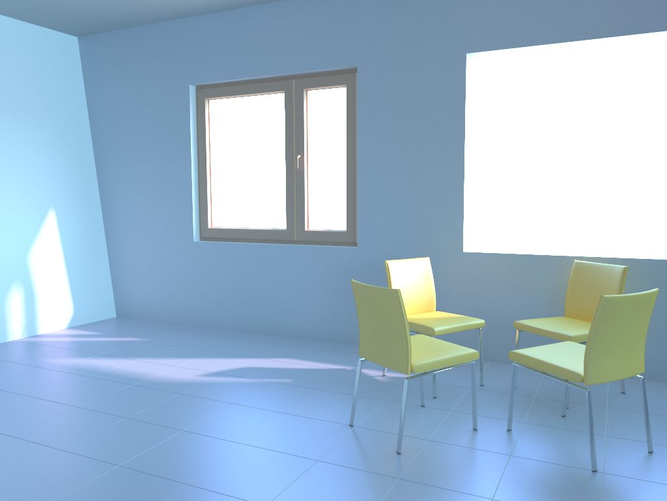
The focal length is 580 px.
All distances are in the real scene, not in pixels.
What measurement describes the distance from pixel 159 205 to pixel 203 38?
1.41 meters

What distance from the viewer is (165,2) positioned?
4.25m

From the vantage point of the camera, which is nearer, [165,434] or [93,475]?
[93,475]

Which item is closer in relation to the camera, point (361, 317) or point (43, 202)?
point (361, 317)

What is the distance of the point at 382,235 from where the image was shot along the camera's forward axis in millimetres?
4032

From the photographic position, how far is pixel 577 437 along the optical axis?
2.59 m

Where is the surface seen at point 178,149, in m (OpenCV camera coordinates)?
(-1.27, -0.83, 4.76)

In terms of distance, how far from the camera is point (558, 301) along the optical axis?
140 inches

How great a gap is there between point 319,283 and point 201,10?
7.46 ft

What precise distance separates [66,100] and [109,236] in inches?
47.9

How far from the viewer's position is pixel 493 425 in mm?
2735

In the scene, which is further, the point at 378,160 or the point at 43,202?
the point at 43,202

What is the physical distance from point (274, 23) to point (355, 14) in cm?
65

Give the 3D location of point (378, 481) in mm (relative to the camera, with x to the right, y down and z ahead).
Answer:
(173, 878, 2202)

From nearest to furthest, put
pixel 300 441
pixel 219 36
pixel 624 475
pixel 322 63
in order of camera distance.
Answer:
pixel 624 475, pixel 300 441, pixel 322 63, pixel 219 36

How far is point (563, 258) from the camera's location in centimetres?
352

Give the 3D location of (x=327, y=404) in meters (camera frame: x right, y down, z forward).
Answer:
(-0.03, 0.80, 3.01)

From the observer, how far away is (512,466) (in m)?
2.32

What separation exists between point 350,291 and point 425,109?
1.37 m

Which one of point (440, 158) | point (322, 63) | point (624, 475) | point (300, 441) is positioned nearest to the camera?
point (624, 475)

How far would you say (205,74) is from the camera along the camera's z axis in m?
4.57

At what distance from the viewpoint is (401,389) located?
10.6ft

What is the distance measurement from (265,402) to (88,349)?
175 cm
